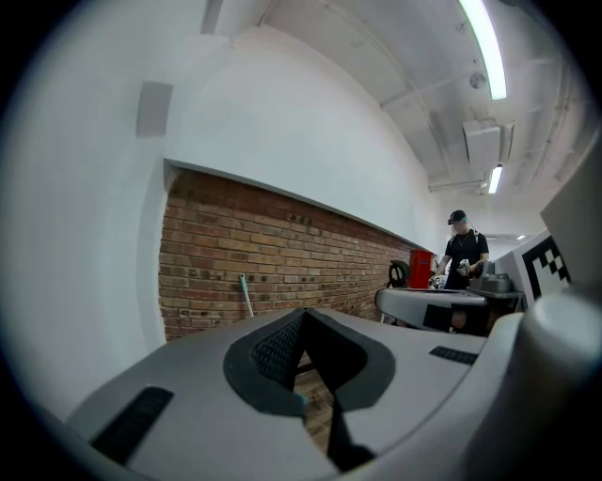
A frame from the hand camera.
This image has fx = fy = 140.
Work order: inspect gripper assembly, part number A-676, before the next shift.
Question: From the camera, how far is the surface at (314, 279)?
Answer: About 102.6 centimeters.

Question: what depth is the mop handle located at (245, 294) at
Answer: About 72.9 centimeters.

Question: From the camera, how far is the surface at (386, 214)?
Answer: About 126.9 centimeters.

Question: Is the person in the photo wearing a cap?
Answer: Yes, a dark cap.

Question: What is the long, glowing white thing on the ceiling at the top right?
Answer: A ceiling light.

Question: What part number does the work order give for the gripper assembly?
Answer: The part number is A-676.

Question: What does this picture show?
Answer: A fisheye view from a grey and black gripper shows a white room with a section of brick wall and a person in dark clothes standing at the right.

